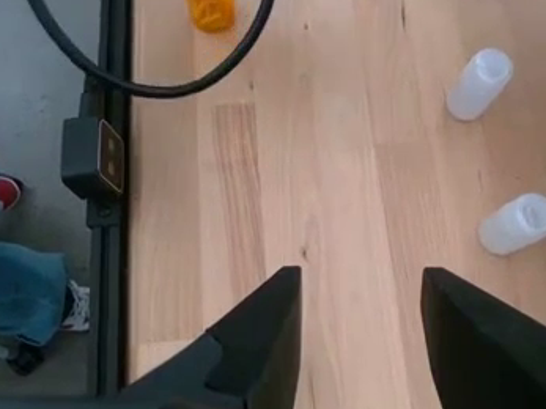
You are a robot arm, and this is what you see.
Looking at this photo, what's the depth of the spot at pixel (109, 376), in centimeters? 35.6
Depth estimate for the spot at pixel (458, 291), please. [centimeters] 8.7
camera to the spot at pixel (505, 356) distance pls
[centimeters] 6.8
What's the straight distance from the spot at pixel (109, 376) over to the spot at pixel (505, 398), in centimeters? 33.2
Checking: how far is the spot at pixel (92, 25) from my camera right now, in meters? 1.392
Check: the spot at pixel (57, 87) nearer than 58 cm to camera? nope
